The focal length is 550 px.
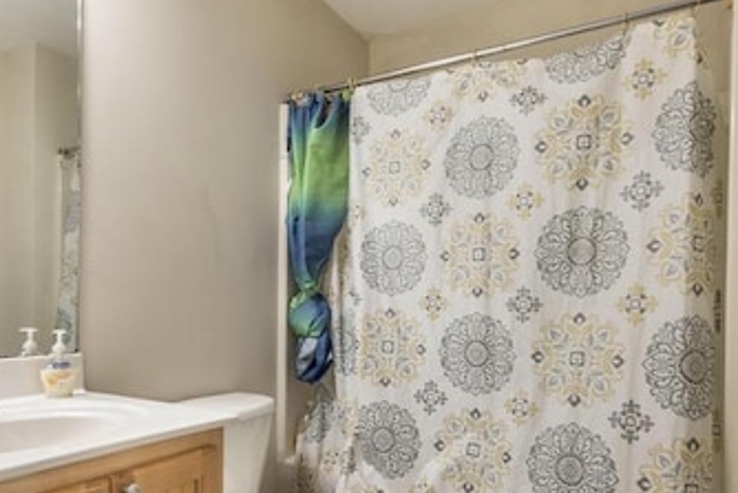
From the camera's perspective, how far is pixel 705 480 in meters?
1.47

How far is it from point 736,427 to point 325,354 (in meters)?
1.21

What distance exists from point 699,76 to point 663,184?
0.94ft

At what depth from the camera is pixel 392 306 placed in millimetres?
1895

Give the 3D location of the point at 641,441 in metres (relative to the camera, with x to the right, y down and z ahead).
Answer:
(0.71, 0.53, 1.52)

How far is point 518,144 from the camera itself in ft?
5.81

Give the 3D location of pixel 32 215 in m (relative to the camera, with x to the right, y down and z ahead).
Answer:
(-0.83, -0.07, 1.28)

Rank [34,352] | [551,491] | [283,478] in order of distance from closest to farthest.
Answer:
1. [34,352]
2. [551,491]
3. [283,478]

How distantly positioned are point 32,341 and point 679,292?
1.63 meters

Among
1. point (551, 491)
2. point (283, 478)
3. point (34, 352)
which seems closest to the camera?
point (34, 352)

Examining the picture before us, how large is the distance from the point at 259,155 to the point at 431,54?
1.12 meters

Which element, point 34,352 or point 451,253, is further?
point 451,253

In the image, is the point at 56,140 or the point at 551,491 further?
the point at 551,491

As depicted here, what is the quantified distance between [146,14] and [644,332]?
5.43 ft

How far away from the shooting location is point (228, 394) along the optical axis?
70.0 inches

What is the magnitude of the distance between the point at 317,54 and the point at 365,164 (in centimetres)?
75

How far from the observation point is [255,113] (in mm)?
2060

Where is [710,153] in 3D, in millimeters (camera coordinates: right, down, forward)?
(880, -228, 1613)

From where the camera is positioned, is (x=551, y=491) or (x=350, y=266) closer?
(x=551, y=491)

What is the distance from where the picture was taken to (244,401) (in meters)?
1.66

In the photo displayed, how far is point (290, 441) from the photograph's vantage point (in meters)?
2.05

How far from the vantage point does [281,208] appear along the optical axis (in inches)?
84.4

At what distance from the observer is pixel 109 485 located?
0.83 metres
